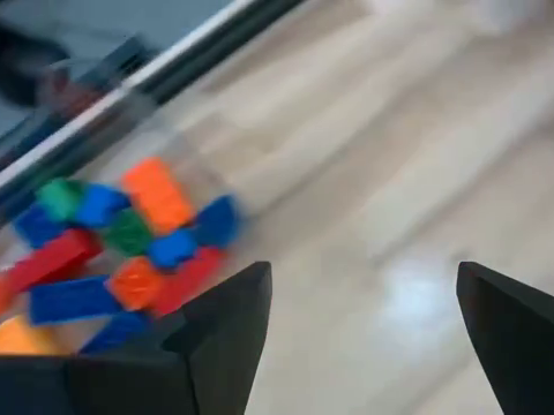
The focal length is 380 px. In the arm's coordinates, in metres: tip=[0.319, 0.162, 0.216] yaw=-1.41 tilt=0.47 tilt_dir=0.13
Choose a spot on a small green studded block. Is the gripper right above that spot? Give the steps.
Small green studded block: pixel (127, 235)
Going straight down, the gripper lands at: (340, 264)
Error right in the image: about -0.176 m
Error up in the image: about 0.023 m
Image right, in the arm's axes = (cos(yaw), sin(yaw)) = (cos(-1.41), sin(-1.41)) = (0.160, -0.987)
Image up, in the arm's axes = (-sin(yaw), cos(yaw)) = (0.987, 0.160)
Move = error right * image right + error up * image up = -0.176 * (0.160, -0.987) + 0.023 * (0.987, 0.160) = (-0.005, 0.177) m
New position = tip + move = (0.319, 0.162) + (-0.005, 0.177) = (0.314, 0.339) m
Distance to move = sqrt((-0.005)^2 + 0.177^2) = 0.177 m
Lined up (within 0.02 m)? 0.177 >= 0.02, so no
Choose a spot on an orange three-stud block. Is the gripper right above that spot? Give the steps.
Orange three-stud block: pixel (148, 182)
Going straight down, the gripper lands at: (340, 264)
Error right in the image: about -0.162 m
Error up in the image: about 0.068 m
Image right, in the arm's axes = (cos(yaw), sin(yaw)) = (cos(-1.41), sin(-1.41)) = (0.160, -0.987)
Image up, in the arm's axes = (-sin(yaw), cos(yaw)) = (0.987, 0.160)
Move = error right * image right + error up * image up = -0.162 * (0.160, -0.987) + 0.068 * (0.987, 0.160) = (0.041, 0.171) m
New position = tip + move = (0.319, 0.162) + (0.041, 0.171) = (0.360, 0.333) m
Distance to move = sqrt(0.041^2 + 0.171^2) = 0.176 m
Lined up (within 0.02 m)? 0.176 >= 0.02, so no
